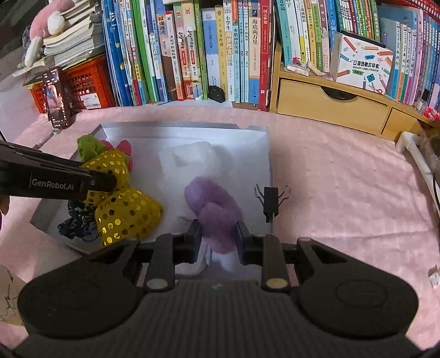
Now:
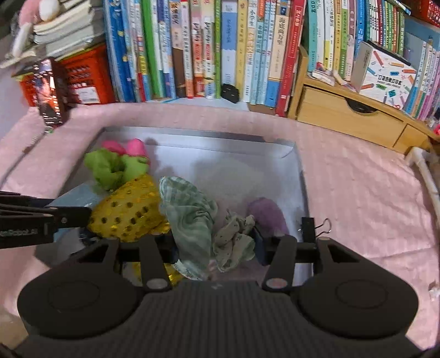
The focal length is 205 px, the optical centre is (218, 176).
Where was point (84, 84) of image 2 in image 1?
[87, 91]
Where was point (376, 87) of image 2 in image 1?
[352, 73]
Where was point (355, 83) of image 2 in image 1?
[333, 72]
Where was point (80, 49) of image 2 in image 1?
[83, 59]
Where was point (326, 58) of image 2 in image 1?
[303, 53]
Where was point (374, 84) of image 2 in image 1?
[350, 71]
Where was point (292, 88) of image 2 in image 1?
[269, 83]
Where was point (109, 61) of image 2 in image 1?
[109, 70]
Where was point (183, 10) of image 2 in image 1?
[168, 22]
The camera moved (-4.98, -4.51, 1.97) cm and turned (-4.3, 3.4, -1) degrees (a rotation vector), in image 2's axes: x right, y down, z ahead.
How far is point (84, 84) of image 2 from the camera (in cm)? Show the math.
In image 1: (87, 91)
Lens distortion: too large to triangulate
Estimated depth ≈ 34.0 cm
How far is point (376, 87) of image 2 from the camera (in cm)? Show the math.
In image 1: (352, 73)
Lens distortion: too large to triangulate
Estimated depth ≈ 25.8 cm
